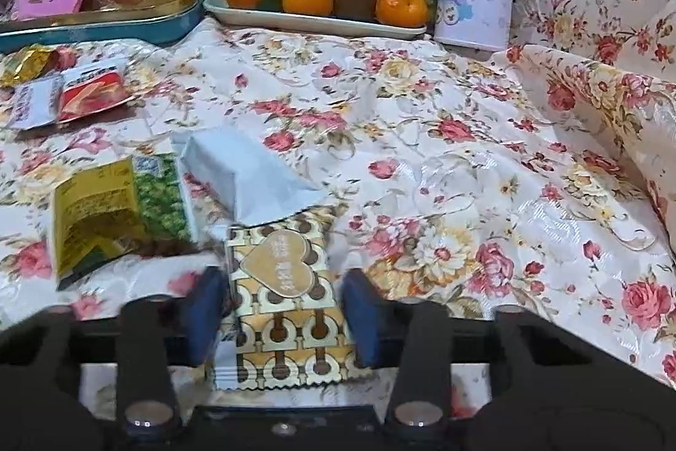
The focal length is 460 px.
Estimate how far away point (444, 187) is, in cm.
21.3
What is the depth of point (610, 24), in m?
0.250
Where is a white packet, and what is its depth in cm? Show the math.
Position in the image: (245, 177)
Edges: (221, 204), (265, 147)
Size in pixels = √((265 - 221)² + (204 - 147)²) = 72 px
True size ≈ 3.0 cm
Distance = focal length · true size / size in pixels = 460 · 3.0 / 72 = 19.2 cm
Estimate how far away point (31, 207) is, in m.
0.199
